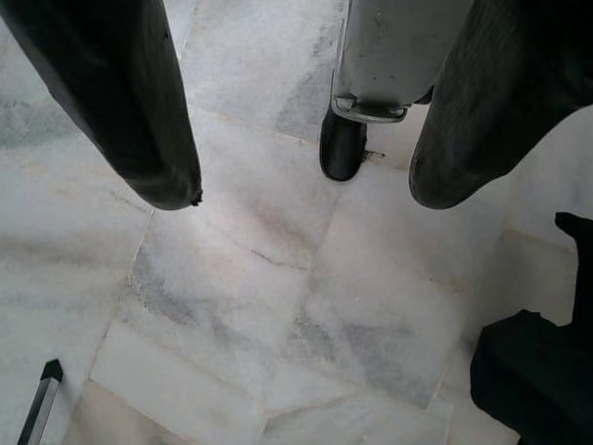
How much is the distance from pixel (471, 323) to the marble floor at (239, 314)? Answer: 0.370 m
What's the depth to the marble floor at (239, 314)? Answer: 0.632 m
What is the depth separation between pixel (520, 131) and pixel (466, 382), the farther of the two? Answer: 0.553 m
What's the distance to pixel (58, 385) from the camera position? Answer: 0.632 m
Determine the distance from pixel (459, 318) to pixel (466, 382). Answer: 0.106 m
